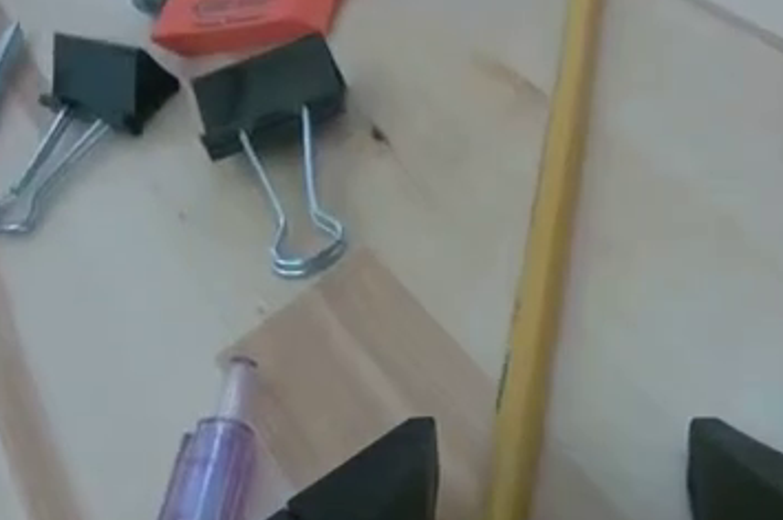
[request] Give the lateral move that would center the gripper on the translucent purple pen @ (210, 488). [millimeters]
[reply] Left by 58 millimeters
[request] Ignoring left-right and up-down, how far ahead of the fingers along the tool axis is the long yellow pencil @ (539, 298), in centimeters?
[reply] 2.3 centimeters
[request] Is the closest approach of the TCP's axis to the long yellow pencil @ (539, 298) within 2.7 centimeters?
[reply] Yes
